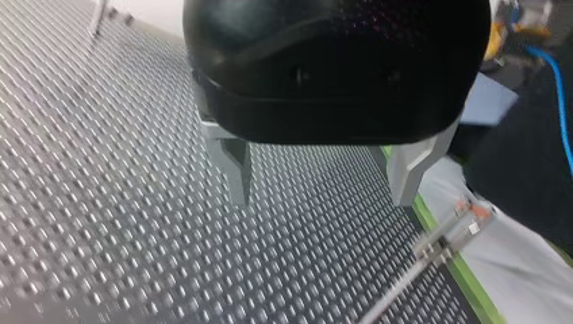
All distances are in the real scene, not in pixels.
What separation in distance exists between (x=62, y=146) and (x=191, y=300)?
207 millimetres

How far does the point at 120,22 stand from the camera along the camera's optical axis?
29.12 inches

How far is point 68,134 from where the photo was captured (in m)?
0.419

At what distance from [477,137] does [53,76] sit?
0.949 m

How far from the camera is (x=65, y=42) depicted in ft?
1.905

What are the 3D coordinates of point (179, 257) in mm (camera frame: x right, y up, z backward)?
(-97, -71, -354)

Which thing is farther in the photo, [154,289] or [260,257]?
[260,257]

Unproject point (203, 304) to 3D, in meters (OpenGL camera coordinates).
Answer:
(-0.070, -0.103, -0.326)

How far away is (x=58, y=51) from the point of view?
0.549 meters

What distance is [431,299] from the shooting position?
483mm

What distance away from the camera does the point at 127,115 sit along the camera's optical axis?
19.71 inches

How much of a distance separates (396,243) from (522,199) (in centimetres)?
52.4

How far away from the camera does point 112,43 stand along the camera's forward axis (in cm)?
65.1

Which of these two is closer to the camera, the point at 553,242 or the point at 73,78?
the point at 73,78

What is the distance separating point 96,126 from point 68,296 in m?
0.229

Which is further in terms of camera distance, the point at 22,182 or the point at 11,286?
the point at 22,182

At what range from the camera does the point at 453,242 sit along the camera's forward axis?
1.066 feet

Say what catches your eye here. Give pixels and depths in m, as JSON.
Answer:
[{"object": "clip", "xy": [466, 215], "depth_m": 0.312}]
